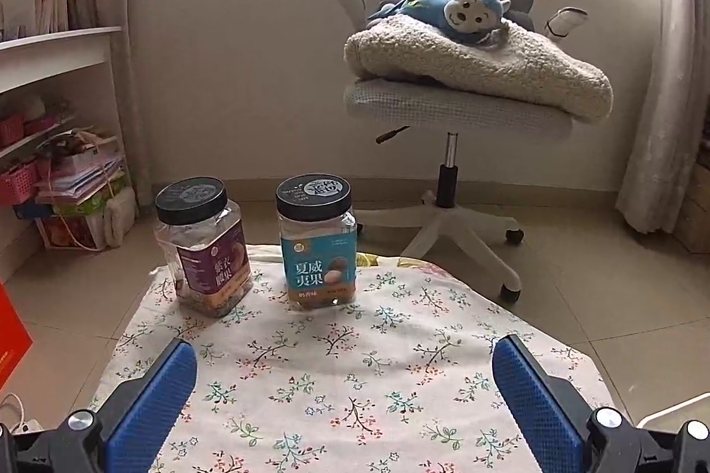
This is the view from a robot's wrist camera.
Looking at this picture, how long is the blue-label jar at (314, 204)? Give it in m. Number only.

0.174

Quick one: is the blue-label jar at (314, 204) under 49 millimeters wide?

No.

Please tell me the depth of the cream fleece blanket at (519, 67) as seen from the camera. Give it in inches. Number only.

22.1

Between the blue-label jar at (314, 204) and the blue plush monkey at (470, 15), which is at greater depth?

blue plush monkey

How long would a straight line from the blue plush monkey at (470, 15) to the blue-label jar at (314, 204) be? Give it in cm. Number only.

50.9

